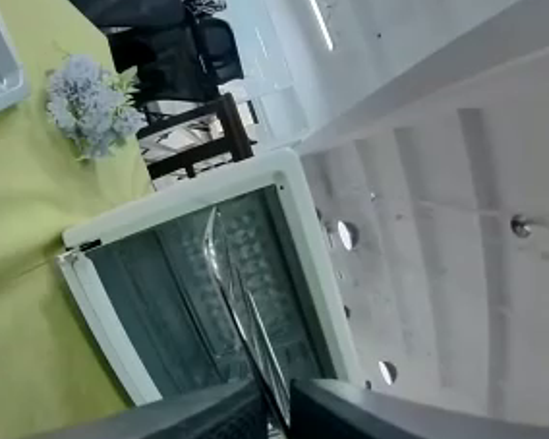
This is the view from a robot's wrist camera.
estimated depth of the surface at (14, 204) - 23.3 cm
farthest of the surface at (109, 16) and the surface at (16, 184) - the surface at (109, 16)
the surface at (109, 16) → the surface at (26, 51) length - 67.5 cm
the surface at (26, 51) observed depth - 29.3 cm
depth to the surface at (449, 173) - 364.5 cm
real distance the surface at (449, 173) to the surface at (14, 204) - 436.5 cm
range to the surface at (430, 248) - 451.3 cm
